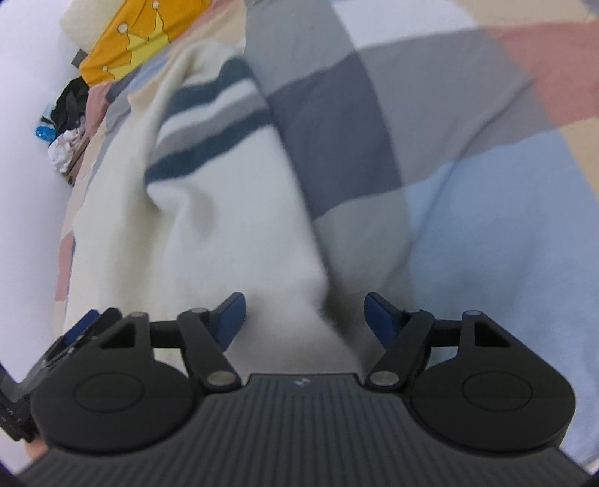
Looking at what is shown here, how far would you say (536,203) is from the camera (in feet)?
0.451

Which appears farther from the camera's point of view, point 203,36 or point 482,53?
point 203,36

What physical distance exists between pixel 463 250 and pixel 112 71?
1172 millimetres

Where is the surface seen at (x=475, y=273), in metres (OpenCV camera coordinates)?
(0.102, 0.024, 0.143)

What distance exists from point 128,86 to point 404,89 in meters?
0.790

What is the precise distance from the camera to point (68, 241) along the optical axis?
0.540 m

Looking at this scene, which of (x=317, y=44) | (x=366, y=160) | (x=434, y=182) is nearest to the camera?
(x=434, y=182)

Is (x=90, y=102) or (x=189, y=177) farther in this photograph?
(x=90, y=102)

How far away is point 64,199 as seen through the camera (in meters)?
1.028

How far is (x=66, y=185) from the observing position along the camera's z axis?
3.418 feet

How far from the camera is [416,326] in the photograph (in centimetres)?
8.1

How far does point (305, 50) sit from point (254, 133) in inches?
6.07

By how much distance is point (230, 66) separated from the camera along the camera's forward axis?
0.330m

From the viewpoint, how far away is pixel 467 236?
0.152m

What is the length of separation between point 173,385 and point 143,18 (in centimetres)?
107.0

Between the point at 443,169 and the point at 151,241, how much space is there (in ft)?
0.982

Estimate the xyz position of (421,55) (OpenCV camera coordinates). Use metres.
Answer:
(0.119, -0.180, 0.224)

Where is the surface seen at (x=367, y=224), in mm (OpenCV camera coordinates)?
(42, -5, 186)

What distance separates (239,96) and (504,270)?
0.305 m

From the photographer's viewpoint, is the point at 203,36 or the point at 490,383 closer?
the point at 490,383

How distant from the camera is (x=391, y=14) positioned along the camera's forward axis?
27.2 cm

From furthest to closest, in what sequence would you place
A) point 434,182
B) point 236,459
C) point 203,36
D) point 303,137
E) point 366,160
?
point 203,36 → point 303,137 → point 366,160 → point 434,182 → point 236,459

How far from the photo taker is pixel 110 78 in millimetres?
742
